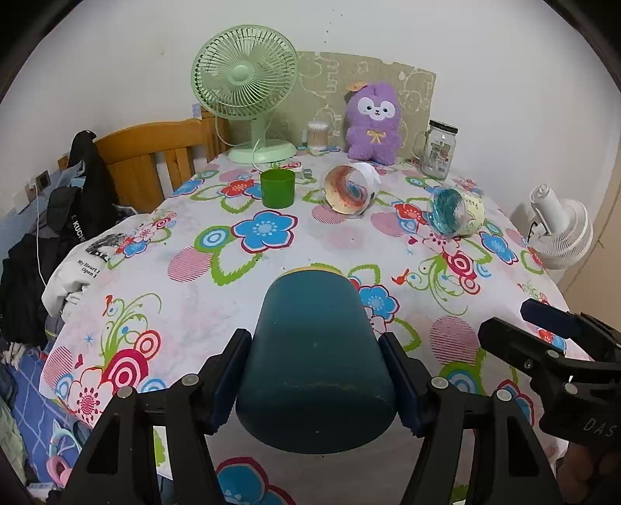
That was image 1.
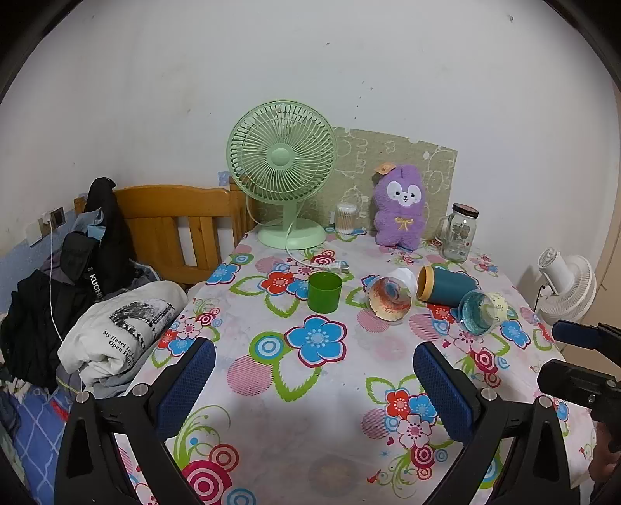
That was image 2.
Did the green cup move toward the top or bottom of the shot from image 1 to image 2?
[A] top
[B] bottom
[B]
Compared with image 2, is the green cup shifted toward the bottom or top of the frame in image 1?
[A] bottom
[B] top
[B]
